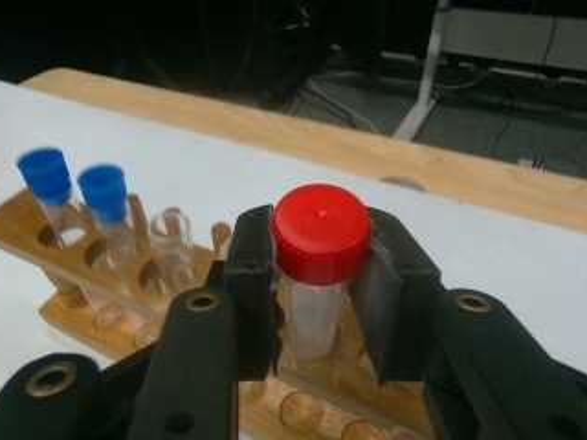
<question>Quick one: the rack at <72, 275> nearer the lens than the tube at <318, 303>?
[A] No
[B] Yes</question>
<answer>[A]</answer>
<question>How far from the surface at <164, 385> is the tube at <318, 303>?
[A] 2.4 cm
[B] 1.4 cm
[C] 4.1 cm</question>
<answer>[C]</answer>
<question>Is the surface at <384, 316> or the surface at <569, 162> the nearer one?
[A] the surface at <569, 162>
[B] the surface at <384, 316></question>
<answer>[B]</answer>
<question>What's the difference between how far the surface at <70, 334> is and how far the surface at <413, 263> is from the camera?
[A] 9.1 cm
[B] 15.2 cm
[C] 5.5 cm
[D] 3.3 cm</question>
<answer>[B]</answer>
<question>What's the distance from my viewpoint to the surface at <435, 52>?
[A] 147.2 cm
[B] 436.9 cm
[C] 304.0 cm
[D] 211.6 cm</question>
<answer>[A]</answer>
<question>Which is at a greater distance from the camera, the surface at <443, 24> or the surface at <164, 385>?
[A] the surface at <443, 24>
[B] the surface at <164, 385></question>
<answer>[A]</answer>
